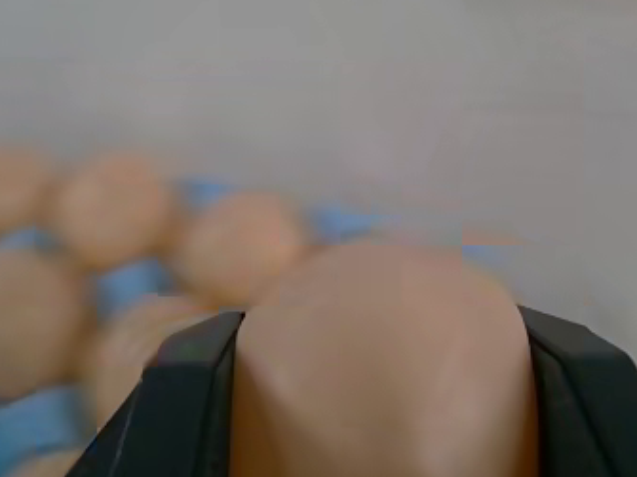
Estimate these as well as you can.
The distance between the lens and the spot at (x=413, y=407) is 7.3 centimeters.
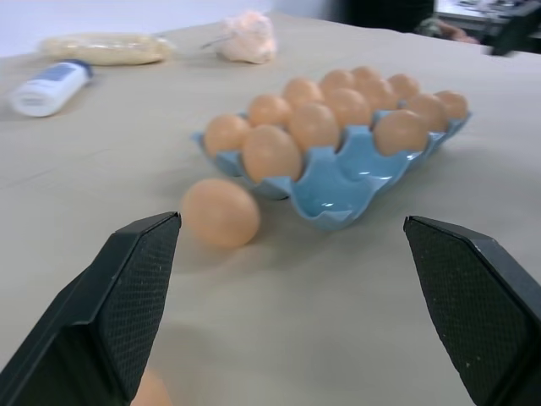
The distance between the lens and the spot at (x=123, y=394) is 6.6 centimeters.
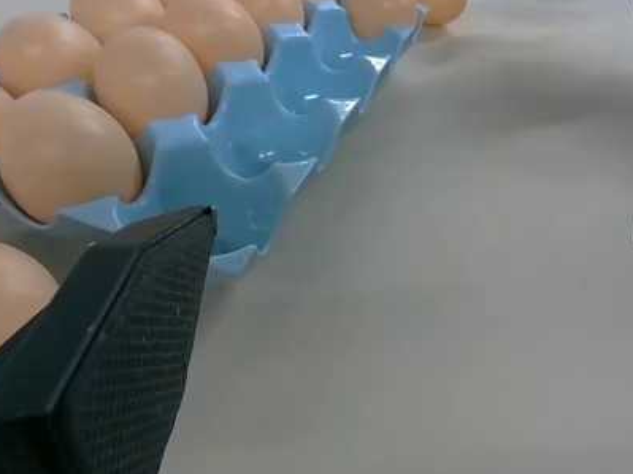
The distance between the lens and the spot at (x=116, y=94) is 23.0 centimeters.
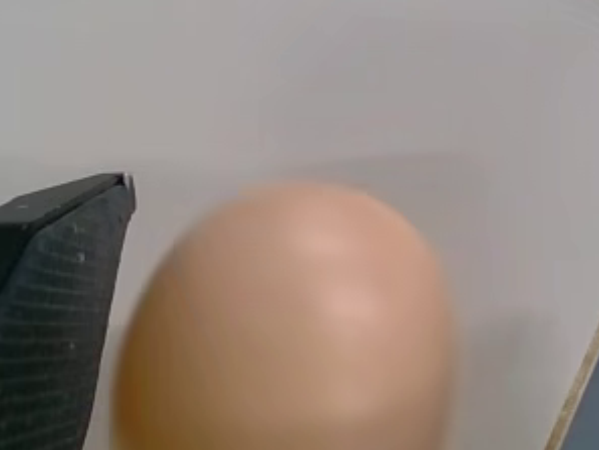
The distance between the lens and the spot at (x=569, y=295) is 13.9 centimeters.
